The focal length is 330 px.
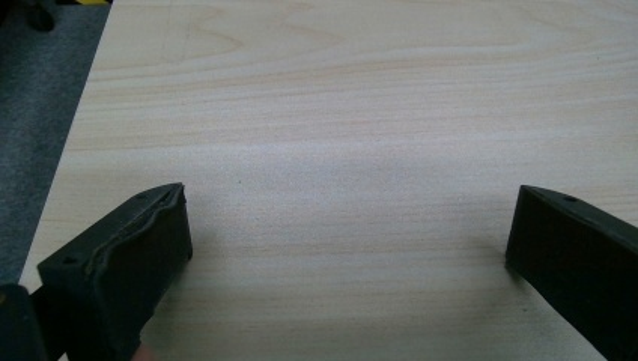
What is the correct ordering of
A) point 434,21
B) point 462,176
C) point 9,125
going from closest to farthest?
1. point 462,176
2. point 434,21
3. point 9,125

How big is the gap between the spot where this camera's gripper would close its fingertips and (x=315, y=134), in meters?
0.03

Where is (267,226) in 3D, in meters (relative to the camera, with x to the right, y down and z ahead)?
(-0.017, 0.015, 0.105)

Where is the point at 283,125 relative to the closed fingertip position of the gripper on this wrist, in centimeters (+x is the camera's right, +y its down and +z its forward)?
(-2.3, -2.8, 0.9)

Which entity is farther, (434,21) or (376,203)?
(434,21)

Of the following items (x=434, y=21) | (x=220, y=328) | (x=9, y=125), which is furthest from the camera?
(x=9, y=125)

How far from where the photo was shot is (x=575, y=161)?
116 millimetres

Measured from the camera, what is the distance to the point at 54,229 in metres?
0.10

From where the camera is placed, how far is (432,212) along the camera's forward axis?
10.7 centimetres

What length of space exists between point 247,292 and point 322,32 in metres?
0.11

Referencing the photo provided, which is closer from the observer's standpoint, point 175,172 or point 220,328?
point 220,328

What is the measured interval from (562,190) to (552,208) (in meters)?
0.05

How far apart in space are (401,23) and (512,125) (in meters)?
0.07

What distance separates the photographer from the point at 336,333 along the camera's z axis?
0.09 meters

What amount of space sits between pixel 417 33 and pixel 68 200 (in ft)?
0.49

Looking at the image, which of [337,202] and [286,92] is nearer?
[337,202]

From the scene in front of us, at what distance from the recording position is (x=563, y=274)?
7.2cm

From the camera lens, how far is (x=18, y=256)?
2.161 ft

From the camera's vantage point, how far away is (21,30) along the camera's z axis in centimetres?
93.8

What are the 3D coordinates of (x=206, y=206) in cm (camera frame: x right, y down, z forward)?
(-3.7, 0.9, 10.9)

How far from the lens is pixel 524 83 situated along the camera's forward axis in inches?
5.16

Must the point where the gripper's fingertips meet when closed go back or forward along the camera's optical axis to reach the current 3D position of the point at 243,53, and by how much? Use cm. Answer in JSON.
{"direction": "forward", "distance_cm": 2.3}

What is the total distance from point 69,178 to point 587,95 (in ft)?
0.64

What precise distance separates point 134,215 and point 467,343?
92 mm

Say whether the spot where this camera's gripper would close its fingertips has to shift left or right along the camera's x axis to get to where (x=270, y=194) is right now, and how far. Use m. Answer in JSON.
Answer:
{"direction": "left", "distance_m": 0.026}

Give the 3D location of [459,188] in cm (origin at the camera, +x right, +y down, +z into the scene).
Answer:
(4.8, 0.3, 11.1)

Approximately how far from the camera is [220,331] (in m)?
0.09
